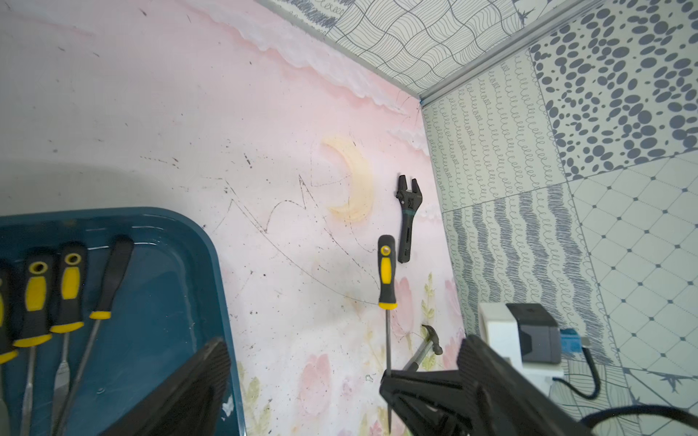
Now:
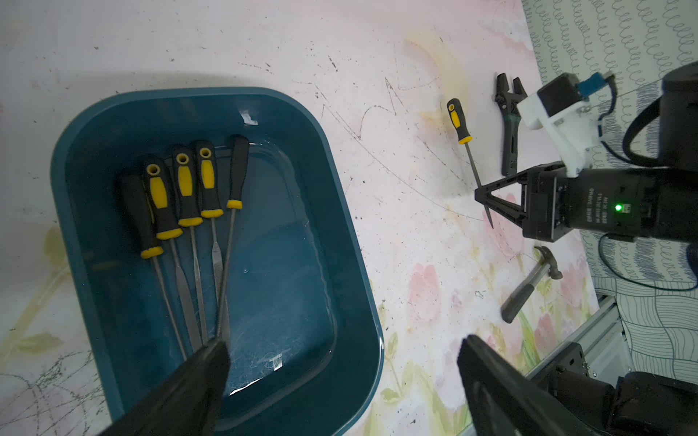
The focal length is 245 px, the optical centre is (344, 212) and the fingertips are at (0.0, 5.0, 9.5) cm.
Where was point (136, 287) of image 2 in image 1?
out of view
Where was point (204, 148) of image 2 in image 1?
[72, 253]
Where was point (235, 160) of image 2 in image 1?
[112, 265]
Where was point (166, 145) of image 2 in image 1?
[24, 248]
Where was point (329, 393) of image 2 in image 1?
out of view
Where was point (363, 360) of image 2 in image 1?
out of view
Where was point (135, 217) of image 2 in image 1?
out of view
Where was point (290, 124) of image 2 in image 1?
[181, 236]
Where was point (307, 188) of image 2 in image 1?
[197, 288]
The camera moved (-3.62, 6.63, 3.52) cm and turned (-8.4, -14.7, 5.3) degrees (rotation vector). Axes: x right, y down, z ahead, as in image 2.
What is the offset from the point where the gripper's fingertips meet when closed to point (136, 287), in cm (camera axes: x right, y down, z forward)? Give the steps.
Match in image 1: out of view, so can't triangulate
Estimated depth ≈ 18.1 cm
Right of the camera ≈ -15.3 cm
Down from the camera ≈ 5.3 cm
From the fingertips = (right, down, depth) - fingertips = (-15.3, 5.3, 18.1) - (0.0, 5.0, 9.5) = (-15.3, 0.3, 8.6) cm
If I closed now, would that point be between the fingertips? no
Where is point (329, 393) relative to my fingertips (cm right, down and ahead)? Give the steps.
Match in image 1: out of view, so can't triangulate
Estimated depth ≈ 20.4 cm
Right of the camera ≈ -1.2 cm
Down from the camera ≈ 14.2 cm
From the fingertips = (right, down, depth) - fingertips = (-1.2, 14.2, 20.4) - (0.0, 5.0, 9.5) = (-1.2, 9.2, 10.9) cm
If I closed now, would that point be between the fingertips? no
